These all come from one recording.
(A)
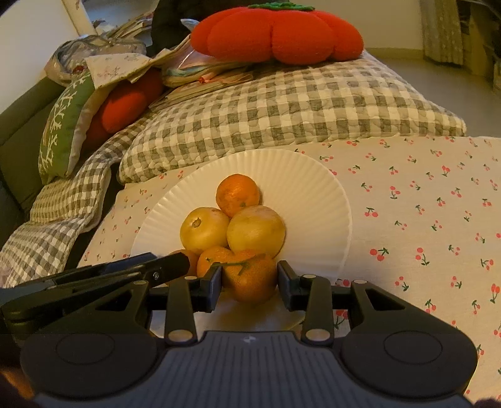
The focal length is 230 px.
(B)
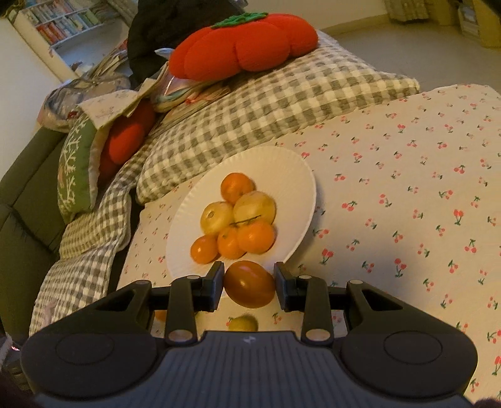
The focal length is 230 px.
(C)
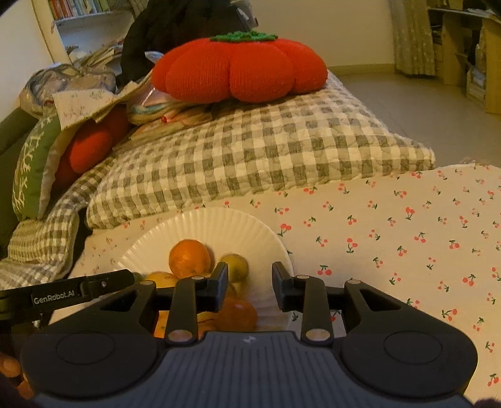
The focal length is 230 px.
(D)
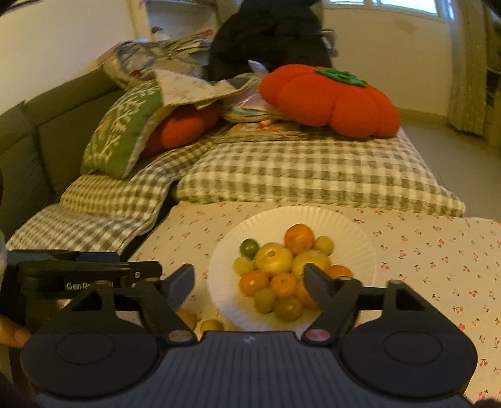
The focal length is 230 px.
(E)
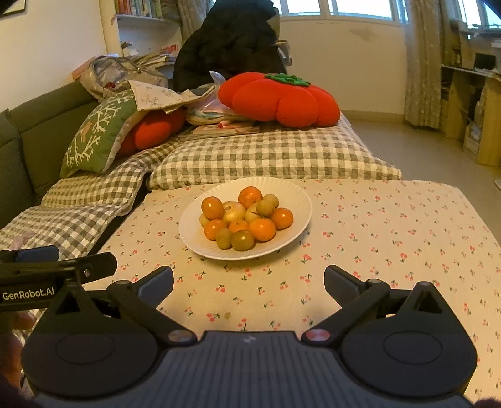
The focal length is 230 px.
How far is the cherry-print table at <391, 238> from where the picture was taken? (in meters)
approximately 0.322m
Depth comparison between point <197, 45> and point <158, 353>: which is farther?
point <197, 45>
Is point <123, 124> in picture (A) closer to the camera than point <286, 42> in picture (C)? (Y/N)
N
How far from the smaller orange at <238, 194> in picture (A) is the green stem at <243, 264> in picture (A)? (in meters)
approximately 0.092m
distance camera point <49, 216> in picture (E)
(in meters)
approximately 0.455m
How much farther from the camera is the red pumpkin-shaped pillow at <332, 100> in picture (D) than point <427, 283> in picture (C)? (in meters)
0.254m
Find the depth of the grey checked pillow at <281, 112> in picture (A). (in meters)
approximately 0.298m
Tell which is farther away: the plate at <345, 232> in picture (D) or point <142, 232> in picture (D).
point <142, 232> in picture (D)
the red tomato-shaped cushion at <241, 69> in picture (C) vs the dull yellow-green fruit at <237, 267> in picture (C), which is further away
the red tomato-shaped cushion
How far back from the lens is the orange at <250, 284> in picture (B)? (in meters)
approximately 0.128m
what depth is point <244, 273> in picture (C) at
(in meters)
approximately 0.205m
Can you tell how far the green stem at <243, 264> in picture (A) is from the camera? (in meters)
approximately 0.132m
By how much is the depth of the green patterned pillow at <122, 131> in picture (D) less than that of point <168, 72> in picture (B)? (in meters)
0.087m
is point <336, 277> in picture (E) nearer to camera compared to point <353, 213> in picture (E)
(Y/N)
Y
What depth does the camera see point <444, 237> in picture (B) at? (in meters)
approximately 0.165m
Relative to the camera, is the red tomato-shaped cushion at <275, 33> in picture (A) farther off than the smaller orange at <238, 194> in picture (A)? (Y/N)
Y
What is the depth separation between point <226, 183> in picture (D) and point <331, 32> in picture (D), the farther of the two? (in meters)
approximately 0.285m
